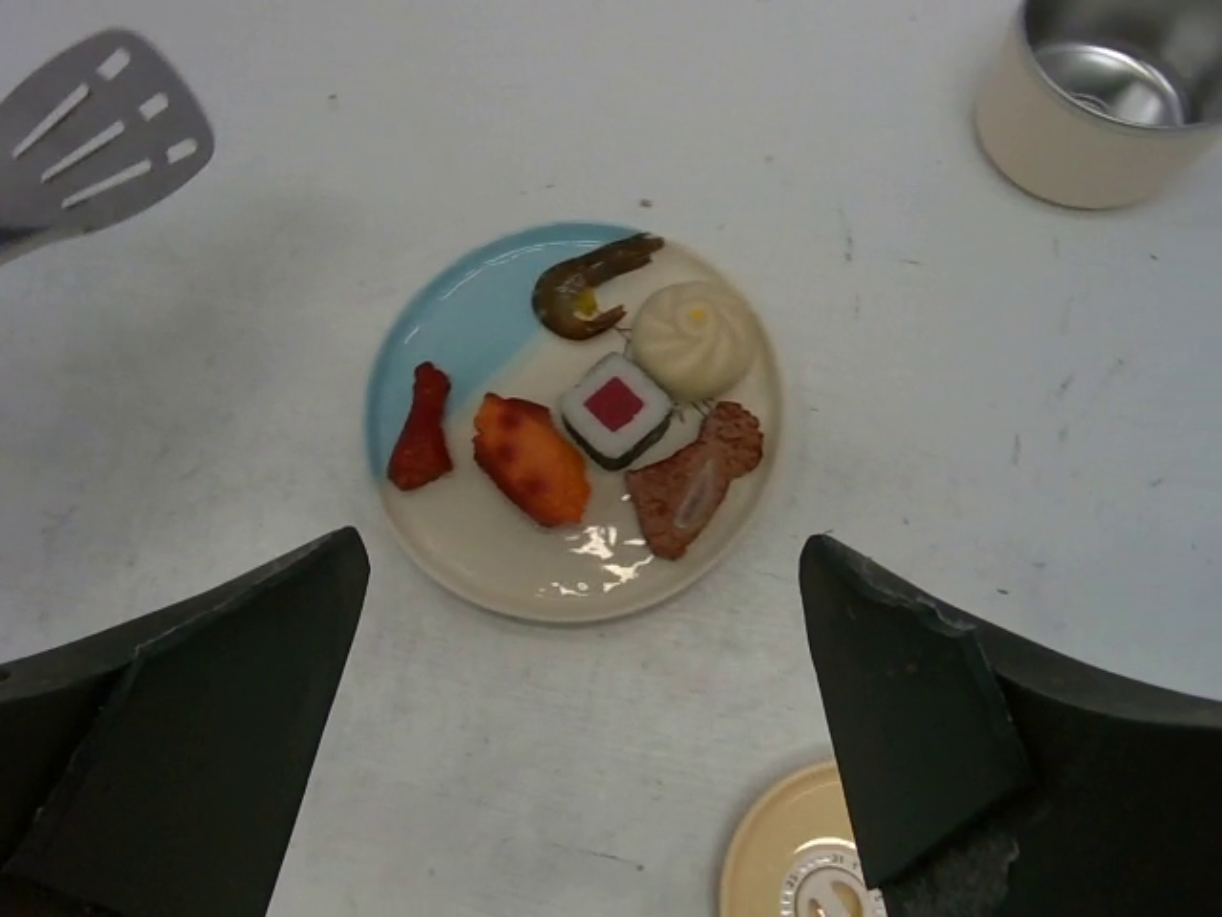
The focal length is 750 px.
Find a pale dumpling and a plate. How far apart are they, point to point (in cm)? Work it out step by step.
Pale dumpling: at (694, 329), depth ~ 33.8 cm
Plate: at (592, 572), depth ~ 34.7 cm
Offset in the image plane ~ 12.0 cm
Depth offset = 34.7 - 33.8 = 0.9 cm
Straight-line distance = sqrt(offset in the image plane**2 + depth offset**2) = sqrt(12.0**2 + 0.9**2) = 12.0 cm
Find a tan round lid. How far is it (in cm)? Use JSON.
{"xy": [791, 860], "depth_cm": 30.2}
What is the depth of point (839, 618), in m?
0.127
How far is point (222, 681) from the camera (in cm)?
9.7
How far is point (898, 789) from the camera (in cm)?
10.1
